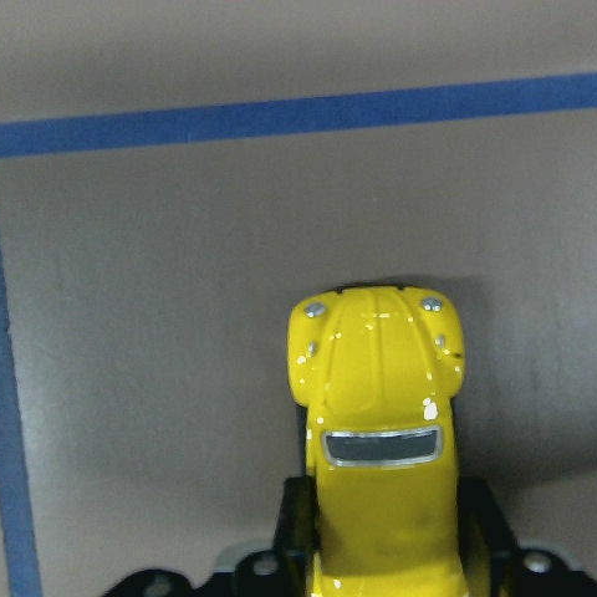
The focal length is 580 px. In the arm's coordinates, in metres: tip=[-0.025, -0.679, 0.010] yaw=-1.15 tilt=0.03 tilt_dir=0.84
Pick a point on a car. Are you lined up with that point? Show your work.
Car: at (374, 351)
Where the gripper would land: (391, 507)
Offset right in the picture ~ -0.005 m
Offset up in the picture ~ 0.046 m
Picture right, in the arm's axes = (cos(yaw), sin(yaw)) = (cos(-1.15), sin(-1.15)) = (0.408, -0.913)
Picture up, in the arm's axes = (-sin(yaw), cos(yaw)) = (0.913, 0.408)
Move = offset right * picture right + offset up * picture up = -0.005 * (0.408, -0.913) + 0.046 * (0.913, 0.408) = (0.040, 0.023) m
New position = tip + move = (-0.025, -0.679) + (0.040, 0.023) = (0.015, -0.656) m
Length of the move = sqrt(0.040**2 + 0.023**2) = 0.046 m
Lined up (within 0.02 m)? 0.046 >= 0.02, so no
